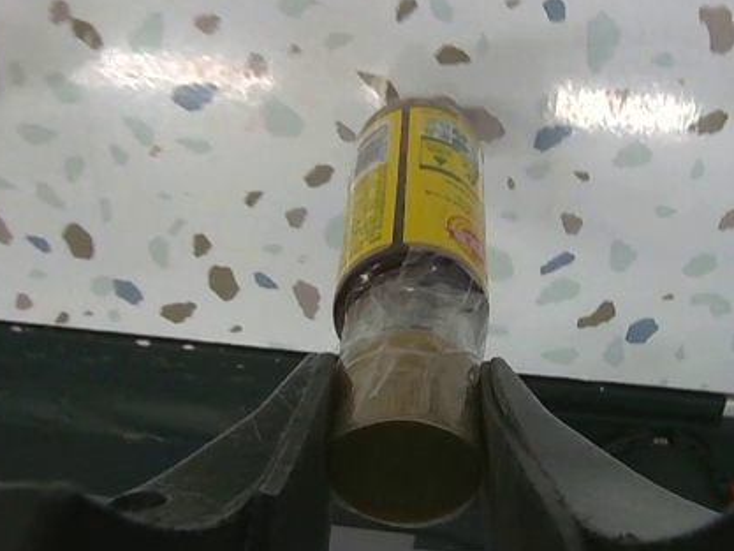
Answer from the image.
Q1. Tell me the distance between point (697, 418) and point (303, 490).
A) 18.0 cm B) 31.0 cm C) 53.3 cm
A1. B

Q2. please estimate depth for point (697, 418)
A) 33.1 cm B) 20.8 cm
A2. A

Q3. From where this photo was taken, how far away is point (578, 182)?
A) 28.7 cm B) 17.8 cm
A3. A

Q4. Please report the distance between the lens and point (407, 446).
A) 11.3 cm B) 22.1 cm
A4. A

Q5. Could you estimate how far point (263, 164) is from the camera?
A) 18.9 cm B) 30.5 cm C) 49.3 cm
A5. B

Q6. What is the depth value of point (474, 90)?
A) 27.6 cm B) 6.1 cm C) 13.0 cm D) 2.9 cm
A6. A

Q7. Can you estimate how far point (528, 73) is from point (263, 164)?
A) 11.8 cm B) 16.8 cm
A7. A

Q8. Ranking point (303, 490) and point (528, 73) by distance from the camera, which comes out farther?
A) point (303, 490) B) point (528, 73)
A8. B

